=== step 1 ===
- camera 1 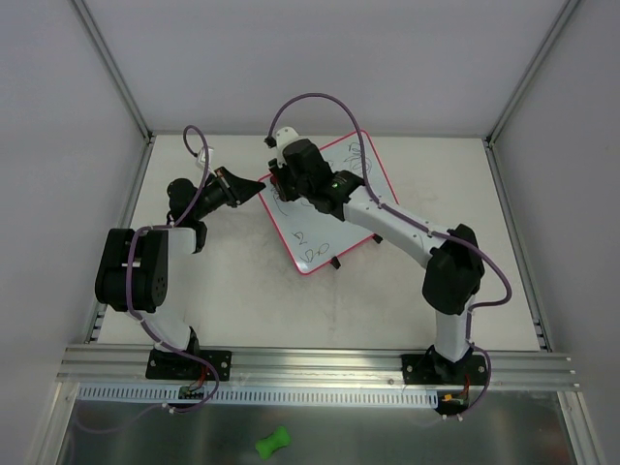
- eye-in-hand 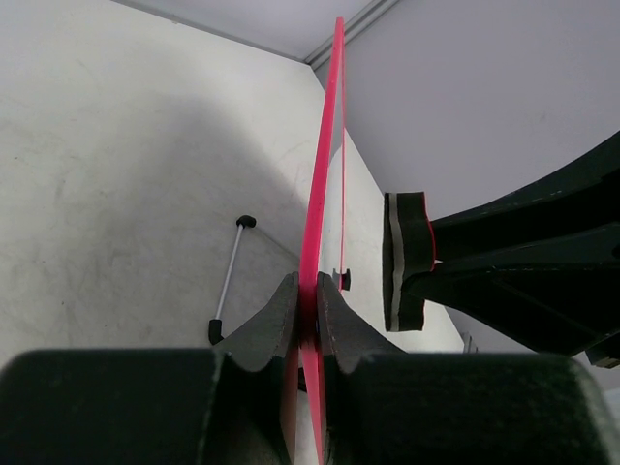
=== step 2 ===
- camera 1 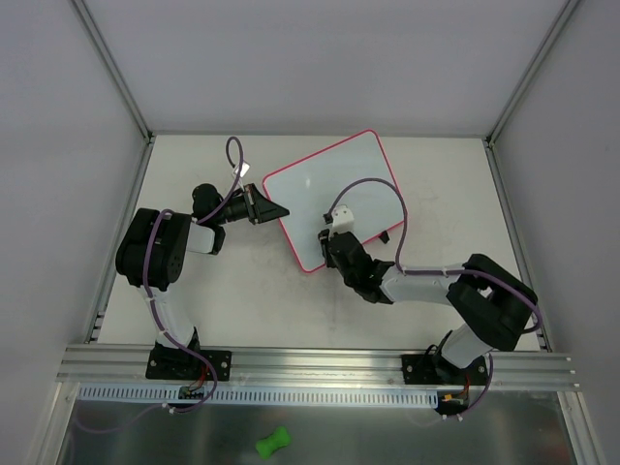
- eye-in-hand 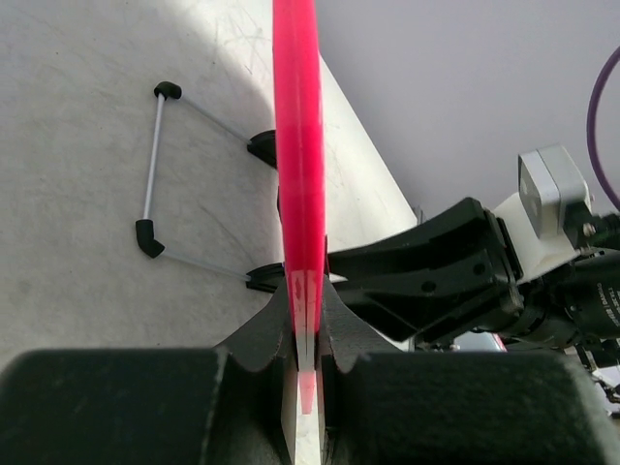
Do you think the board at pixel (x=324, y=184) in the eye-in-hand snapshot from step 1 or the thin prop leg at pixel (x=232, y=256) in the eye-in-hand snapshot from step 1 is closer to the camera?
The board
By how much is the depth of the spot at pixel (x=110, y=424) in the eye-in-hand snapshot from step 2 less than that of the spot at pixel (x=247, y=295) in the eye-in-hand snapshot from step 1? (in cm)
34.5 cm
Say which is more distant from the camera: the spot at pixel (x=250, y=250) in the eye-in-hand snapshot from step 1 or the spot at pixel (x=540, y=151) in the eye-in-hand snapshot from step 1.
The spot at pixel (x=540, y=151) in the eye-in-hand snapshot from step 1
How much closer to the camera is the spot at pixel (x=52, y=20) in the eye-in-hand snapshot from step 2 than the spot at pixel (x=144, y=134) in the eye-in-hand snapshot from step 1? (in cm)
11.1 cm
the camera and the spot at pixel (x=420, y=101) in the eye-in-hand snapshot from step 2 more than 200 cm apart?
No
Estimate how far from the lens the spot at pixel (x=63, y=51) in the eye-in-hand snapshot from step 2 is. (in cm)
Approx. 24.9 cm
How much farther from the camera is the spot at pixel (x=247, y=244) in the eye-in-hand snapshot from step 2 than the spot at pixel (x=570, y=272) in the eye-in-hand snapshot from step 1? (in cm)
19.0 cm
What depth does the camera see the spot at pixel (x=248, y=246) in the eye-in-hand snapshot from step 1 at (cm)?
Approx. 40.8 cm
